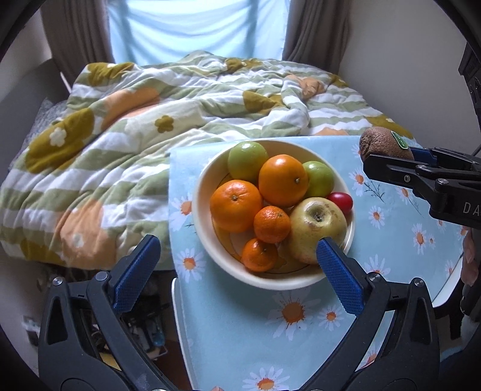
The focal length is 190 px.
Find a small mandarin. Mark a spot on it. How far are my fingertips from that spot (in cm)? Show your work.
Where the fingertips would meet: pixel (238, 232), depth ≈ 13.1 cm
Small mandarin: pixel (271, 220), depth ≈ 16.5 cm
Ahead = object depth - fingertip depth = 16.5 - 13.1 = 3.4 cm
Right of the fingertips ≈ 3.0 cm
Down from the fingertips ≈ -0.1 cm
Distance = √(ahead² + right² + down²) = √(3.4² + 3.0² + (-0.1)²) = 4.5 cm
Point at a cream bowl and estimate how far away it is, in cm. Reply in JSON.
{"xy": [207, 240], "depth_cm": 17.6}
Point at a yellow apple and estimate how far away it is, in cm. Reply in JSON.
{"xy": [315, 225], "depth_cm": 15.9}
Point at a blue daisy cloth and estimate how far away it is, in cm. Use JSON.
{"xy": [301, 330], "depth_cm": 15.2}
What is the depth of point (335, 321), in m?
0.154
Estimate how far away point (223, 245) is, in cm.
20.1
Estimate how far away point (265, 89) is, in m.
0.769
